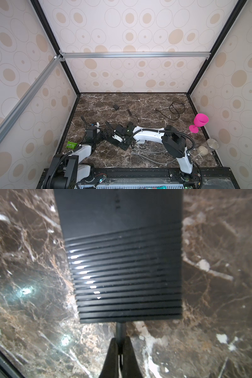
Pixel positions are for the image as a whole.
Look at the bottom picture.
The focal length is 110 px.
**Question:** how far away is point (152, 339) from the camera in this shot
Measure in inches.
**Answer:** About 4.0 inches.

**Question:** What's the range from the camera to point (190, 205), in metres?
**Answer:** 0.074 metres from the camera.

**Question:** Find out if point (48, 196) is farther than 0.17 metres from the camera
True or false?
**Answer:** false

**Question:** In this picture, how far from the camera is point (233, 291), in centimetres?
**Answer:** 8.6 centimetres from the camera.

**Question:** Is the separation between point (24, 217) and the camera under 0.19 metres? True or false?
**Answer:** true

